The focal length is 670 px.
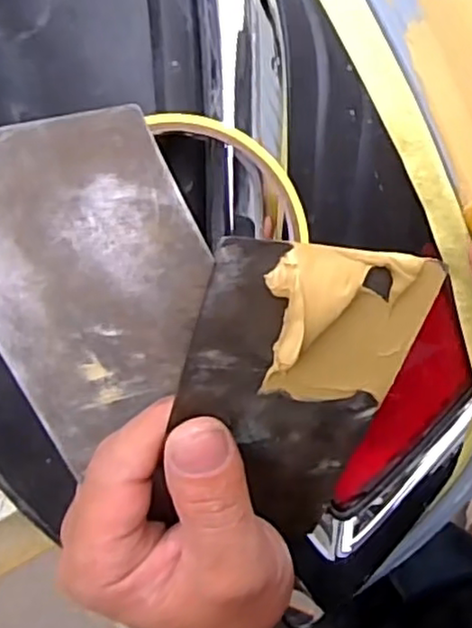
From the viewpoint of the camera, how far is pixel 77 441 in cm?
21.9

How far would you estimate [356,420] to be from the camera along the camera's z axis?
222 millimetres

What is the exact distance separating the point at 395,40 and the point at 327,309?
0.425 feet

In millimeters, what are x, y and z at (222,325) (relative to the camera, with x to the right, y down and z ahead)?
(-3, 3, 181)

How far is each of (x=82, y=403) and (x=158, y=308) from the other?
0.129 feet

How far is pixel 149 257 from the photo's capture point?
0.673ft

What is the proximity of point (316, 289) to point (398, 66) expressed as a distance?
124 mm

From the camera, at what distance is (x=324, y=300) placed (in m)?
0.177

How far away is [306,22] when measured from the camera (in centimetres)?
24.8

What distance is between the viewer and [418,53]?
0.254m

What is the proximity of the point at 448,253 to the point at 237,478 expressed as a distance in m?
0.138

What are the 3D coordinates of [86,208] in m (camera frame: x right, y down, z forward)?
(-0.043, -0.030, 0.202)

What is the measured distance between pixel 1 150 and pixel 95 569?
125 millimetres

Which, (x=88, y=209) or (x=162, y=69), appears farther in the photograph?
(x=162, y=69)

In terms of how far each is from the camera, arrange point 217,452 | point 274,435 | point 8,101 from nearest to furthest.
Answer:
point 217,452 < point 274,435 < point 8,101

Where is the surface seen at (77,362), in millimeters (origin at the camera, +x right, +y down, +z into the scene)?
(-48, 15, 212)

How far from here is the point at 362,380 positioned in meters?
0.211

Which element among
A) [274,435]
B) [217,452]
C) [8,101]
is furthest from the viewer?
[8,101]

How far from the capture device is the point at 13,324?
0.211m

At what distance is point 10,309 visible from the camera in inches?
8.27

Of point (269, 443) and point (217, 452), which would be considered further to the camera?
point (269, 443)

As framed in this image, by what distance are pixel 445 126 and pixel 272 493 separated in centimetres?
15.4
